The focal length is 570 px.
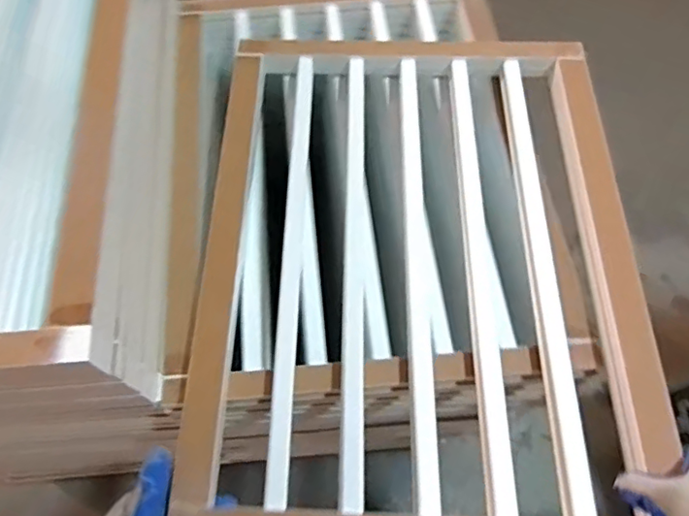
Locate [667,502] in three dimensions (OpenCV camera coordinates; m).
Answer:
(0.268, 0.203, 0.505)

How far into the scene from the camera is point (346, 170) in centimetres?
69.4

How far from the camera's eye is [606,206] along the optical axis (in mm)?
669

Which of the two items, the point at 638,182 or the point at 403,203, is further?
the point at 638,182

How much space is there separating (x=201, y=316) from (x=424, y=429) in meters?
0.25

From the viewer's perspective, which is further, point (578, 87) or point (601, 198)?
point (578, 87)

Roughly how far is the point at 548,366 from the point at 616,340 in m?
0.08

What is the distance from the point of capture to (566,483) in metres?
0.55

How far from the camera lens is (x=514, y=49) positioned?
792mm

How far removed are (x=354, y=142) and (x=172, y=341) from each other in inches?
12.90

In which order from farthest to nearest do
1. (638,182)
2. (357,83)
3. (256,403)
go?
(638,182), (357,83), (256,403)

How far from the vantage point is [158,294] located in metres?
0.61

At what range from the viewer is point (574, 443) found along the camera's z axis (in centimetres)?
55.8

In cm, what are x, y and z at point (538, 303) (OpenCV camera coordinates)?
(20.8, 4.7, 63.2)

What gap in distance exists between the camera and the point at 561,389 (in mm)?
584

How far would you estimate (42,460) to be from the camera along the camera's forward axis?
1.31 meters

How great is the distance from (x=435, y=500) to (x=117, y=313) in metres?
0.33

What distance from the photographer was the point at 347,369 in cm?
58.1

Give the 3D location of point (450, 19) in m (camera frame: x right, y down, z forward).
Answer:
(0.171, -0.390, 0.912)

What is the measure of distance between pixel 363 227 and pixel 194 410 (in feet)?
0.91

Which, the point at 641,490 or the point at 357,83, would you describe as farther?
the point at 357,83

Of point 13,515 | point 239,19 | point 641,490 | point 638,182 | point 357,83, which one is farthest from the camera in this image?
point 638,182

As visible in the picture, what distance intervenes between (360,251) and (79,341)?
0.32m
